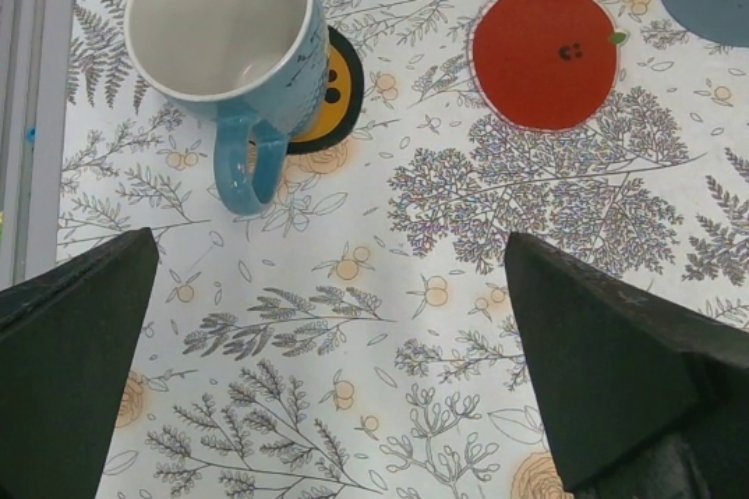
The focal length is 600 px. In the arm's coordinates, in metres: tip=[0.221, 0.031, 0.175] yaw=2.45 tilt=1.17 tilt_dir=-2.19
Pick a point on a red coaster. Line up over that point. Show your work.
Red coaster: at (548, 38)
Where the gripper would land: (383, 300)
Gap right in the picture ≈ 0.094 m
Gap up in the picture ≈ 0.141 m
Picture right, in the arm's axes = (cos(yaw), sin(yaw)) = (cos(2.45), sin(2.45)) = (-0.770, 0.638)
Picture up, in the arm's axes = (-sin(yaw), cos(yaw)) = (-0.638, -0.770)
Move = gap right × picture right + gap up × picture up = 0.094 × (-0.770, 0.638) + 0.141 × (-0.638, -0.770) = (-0.162, -0.049) m
New position = tip + move = (0.221, 0.031) + (-0.162, -0.049) = (0.059, -0.018) m
Length of the move = √((-0.162)² + (-0.049)²) = 0.169 m
Lined up before the move (within 0.02 m)? 0.169 ≥ 0.02, so no
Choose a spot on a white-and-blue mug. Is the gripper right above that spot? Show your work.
White-and-blue mug: at (223, 21)
Where the gripper would land: (383, 300)
Gap right in the picture ≈ -0.077 m
Gap up in the picture ≈ 0.138 m
Picture right, in the arm's axes = (cos(yaw), sin(yaw)) = (cos(2.45), sin(2.45)) = (-0.770, 0.638)
Picture up, in the arm's axes = (-sin(yaw), cos(yaw)) = (-0.638, -0.770)
Move = gap right × picture right + gap up × picture up = -0.077 × (-0.770, 0.638) + 0.138 × (-0.638, -0.770) = (-0.029, -0.155) m
New position = tip + move = (0.221, 0.031) + (-0.029, -0.155) = (0.192, -0.124) m
Length of the move = √((-0.029)² + (-0.155)²) = 0.158 m
Lined up (within 0.02 m)? 0.158 ≥ 0.02, so no
